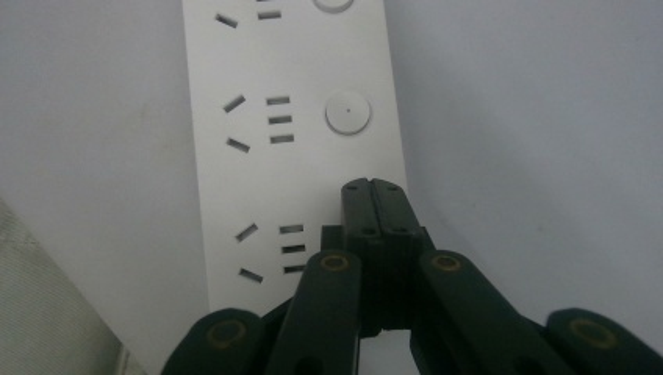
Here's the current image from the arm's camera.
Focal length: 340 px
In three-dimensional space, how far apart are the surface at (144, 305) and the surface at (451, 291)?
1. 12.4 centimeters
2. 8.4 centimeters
1. 12.4 centimeters
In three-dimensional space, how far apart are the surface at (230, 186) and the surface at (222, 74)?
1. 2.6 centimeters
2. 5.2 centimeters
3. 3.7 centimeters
3. 3.7 centimeters
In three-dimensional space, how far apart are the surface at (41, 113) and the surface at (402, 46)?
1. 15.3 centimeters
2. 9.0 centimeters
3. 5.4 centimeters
1. 15.3 centimeters
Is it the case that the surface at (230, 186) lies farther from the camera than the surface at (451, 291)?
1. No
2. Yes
2. Yes
